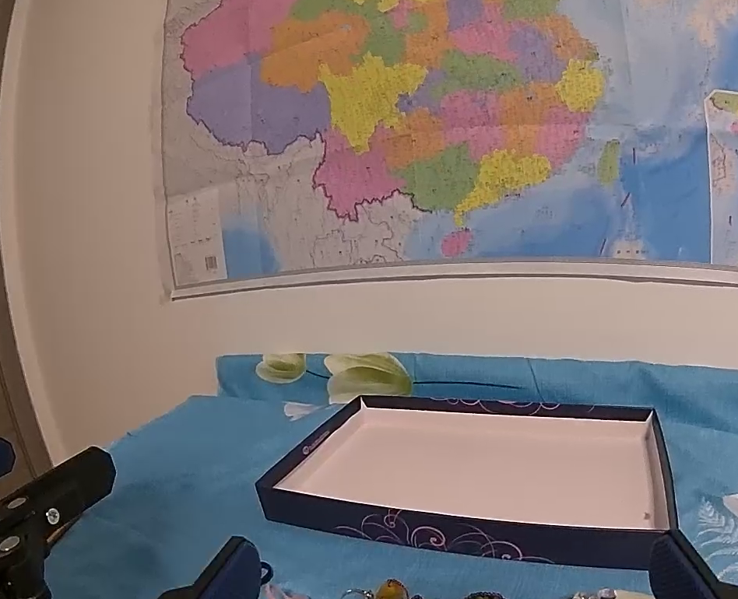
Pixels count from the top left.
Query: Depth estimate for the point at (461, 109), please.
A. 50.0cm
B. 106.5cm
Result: A
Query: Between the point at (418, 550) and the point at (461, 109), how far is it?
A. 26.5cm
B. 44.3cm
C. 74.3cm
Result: B
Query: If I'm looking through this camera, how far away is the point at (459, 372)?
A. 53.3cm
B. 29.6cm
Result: A
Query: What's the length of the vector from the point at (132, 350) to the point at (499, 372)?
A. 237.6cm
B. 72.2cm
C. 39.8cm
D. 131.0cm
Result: B
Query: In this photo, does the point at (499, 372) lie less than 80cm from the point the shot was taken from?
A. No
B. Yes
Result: B
